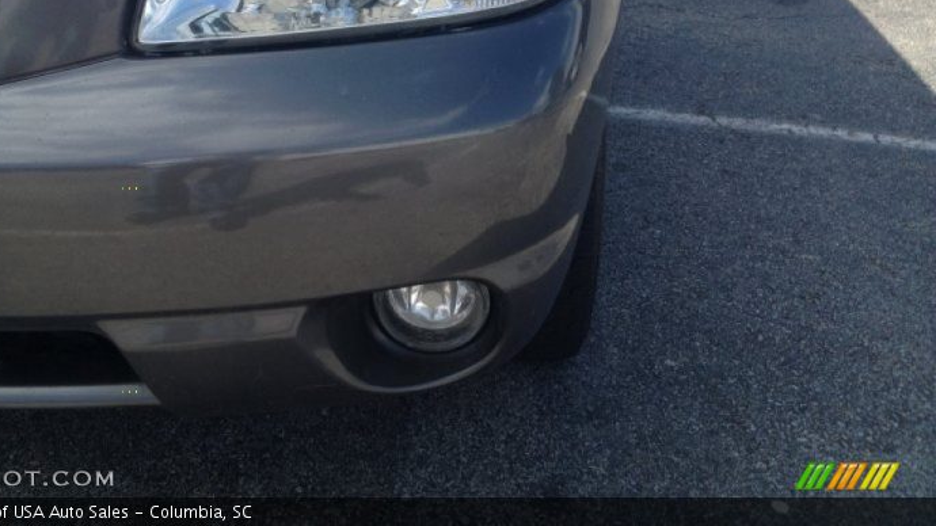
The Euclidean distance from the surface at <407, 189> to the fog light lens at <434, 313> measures 0.19 m.
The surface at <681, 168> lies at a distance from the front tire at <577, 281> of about 0.62 m.
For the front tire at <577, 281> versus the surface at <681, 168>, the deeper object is the surface at <681, 168>.
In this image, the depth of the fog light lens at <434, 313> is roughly 1.51 m.
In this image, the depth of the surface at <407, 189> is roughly 1.36 m.
